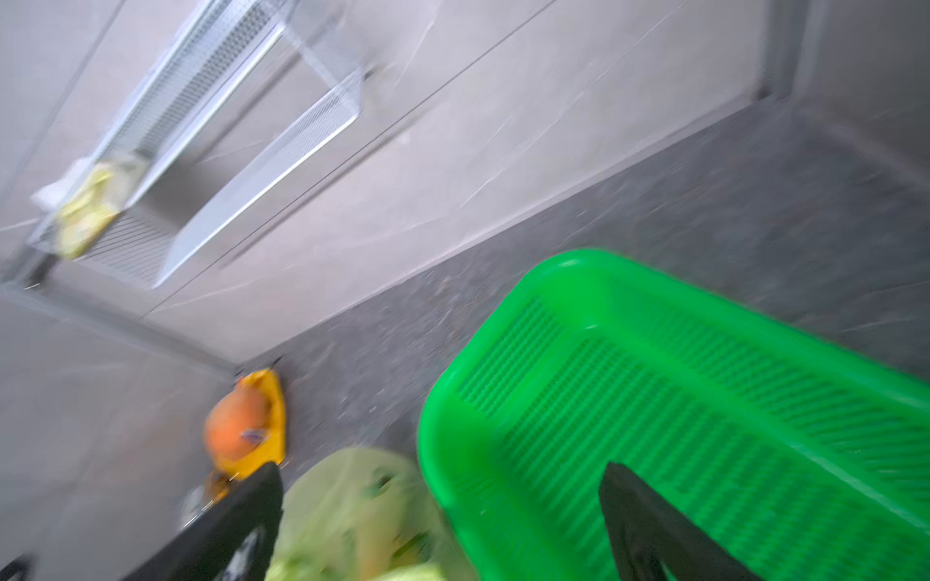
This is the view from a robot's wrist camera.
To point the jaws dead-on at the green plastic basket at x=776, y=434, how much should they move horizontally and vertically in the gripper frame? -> Right: 258 mm, then down: 121 mm.
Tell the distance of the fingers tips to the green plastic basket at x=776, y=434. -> 309 mm.
